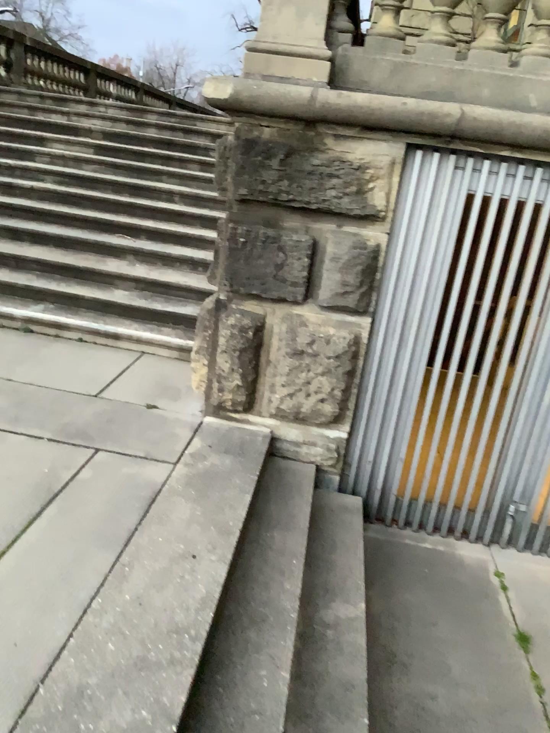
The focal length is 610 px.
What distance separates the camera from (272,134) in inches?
117

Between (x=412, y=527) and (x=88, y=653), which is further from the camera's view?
(x=412, y=527)

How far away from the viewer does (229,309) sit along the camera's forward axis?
330cm

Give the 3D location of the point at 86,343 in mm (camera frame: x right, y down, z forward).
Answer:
(-1338, -106, 4324)

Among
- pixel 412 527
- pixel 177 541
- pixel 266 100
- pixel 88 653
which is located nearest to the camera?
pixel 88 653

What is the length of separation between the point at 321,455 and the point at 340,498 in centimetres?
27

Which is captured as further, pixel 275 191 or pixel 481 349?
pixel 481 349

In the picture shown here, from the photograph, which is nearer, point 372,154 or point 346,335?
point 372,154

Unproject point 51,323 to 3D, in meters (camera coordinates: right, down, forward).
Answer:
(-1.67, -0.26, 4.55)

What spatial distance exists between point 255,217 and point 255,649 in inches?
79.4

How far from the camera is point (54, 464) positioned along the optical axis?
280 centimetres

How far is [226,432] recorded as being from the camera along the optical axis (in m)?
3.37

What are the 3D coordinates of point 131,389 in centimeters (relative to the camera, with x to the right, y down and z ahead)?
(-87, 19, 372)

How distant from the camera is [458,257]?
3150mm

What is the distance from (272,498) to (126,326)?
2.10m

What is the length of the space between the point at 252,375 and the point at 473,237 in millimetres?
1363

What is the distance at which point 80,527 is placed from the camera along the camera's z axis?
2381mm

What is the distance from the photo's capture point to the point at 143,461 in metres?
2.93

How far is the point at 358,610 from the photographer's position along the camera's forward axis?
2.62 m

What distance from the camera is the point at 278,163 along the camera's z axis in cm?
301

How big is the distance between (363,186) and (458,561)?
2127 mm

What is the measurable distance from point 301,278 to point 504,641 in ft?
6.60

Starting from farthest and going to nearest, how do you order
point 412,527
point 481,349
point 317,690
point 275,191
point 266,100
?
point 412,527, point 481,349, point 275,191, point 266,100, point 317,690
